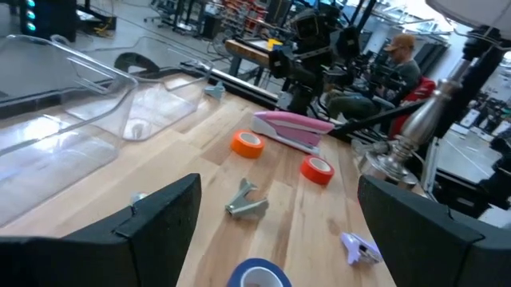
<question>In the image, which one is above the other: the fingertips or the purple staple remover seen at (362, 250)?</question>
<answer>the fingertips</answer>
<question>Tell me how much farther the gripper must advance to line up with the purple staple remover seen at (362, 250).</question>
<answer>0.174 m</answer>
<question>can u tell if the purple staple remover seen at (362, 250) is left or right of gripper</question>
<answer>right</answer>
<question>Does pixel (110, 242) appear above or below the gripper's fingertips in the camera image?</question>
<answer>below</answer>
